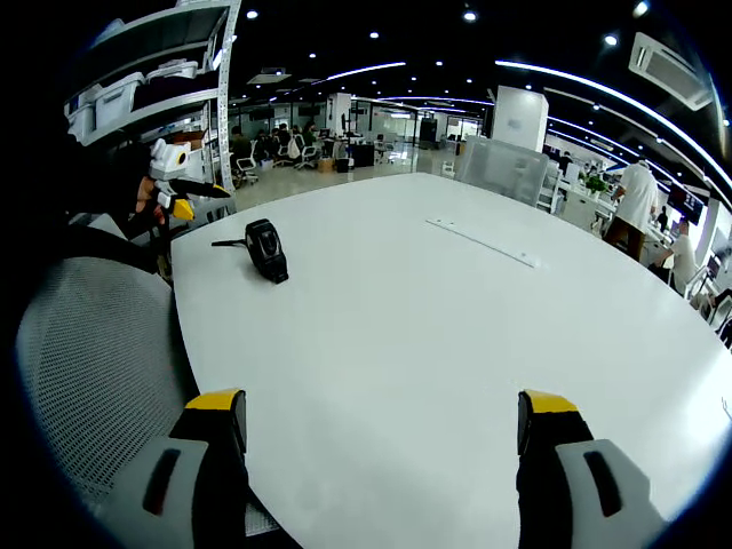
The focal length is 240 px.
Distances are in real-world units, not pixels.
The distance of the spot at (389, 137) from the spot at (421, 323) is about 6.36m.
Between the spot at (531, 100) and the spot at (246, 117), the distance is 6.84m.
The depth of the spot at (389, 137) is 5.45m.
